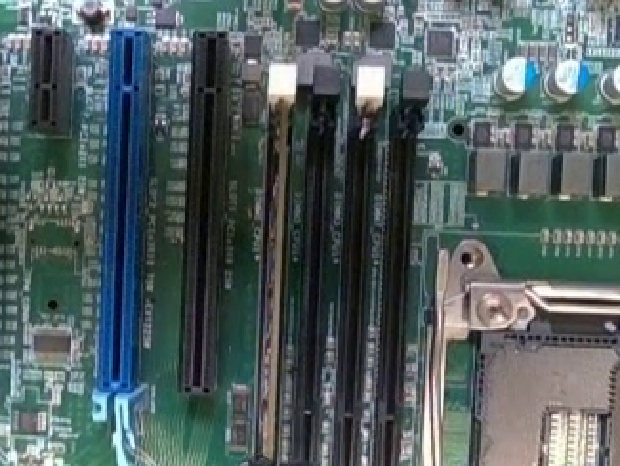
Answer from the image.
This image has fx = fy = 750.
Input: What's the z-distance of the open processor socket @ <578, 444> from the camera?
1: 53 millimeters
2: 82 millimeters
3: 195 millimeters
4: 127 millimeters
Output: 3
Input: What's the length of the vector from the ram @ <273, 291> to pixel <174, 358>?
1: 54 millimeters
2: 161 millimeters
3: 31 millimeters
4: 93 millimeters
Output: 3
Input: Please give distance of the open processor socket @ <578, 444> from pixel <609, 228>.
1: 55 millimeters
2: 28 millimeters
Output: 1
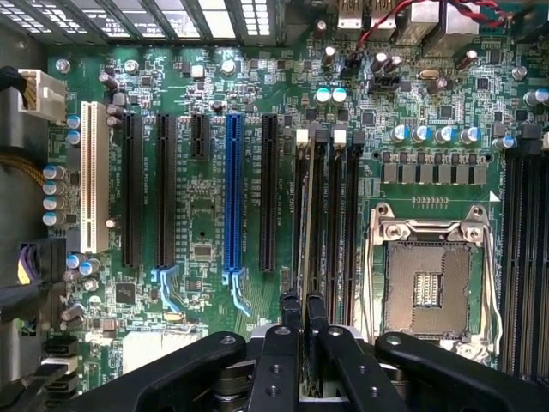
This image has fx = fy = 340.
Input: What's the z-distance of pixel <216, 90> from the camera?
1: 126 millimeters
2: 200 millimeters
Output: 2
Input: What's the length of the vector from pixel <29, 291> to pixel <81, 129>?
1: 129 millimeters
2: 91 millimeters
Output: 2
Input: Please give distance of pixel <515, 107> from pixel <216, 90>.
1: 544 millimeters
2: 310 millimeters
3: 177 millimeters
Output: 3
